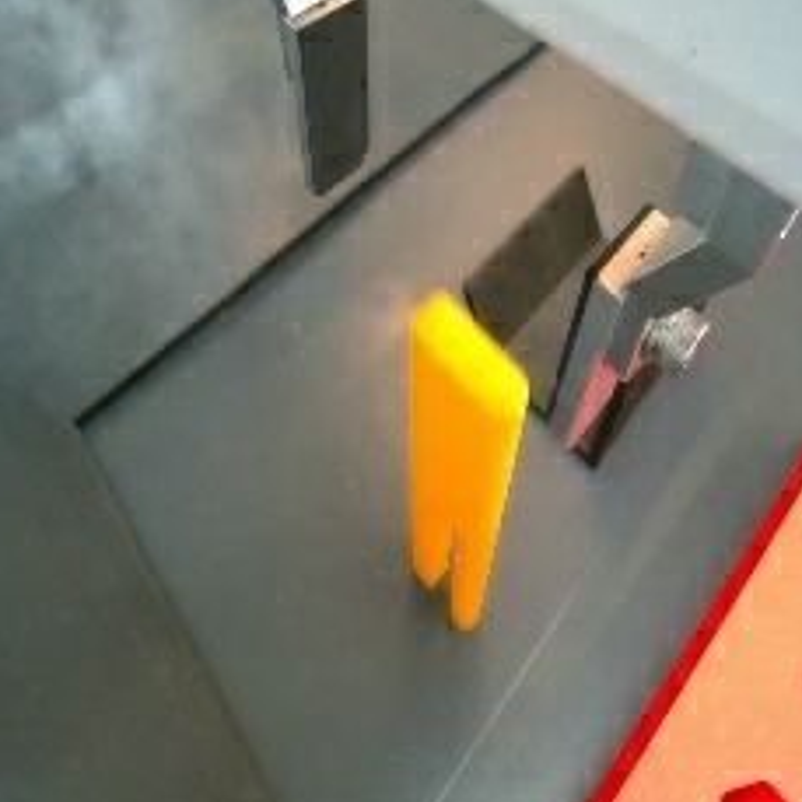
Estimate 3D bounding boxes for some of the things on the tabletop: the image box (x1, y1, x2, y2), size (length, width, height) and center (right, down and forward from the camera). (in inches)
1. yellow plastic block: [410, 294, 529, 630], [1.6, 0.7, 6.0], [0.9, 1.2, 8.8] in

